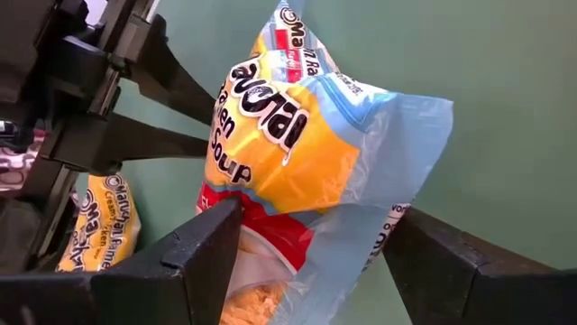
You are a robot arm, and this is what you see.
On the wrist cam picture, the packet located at (327,143) is away from where the fingers aim, vertically, by 3.1 cm up.
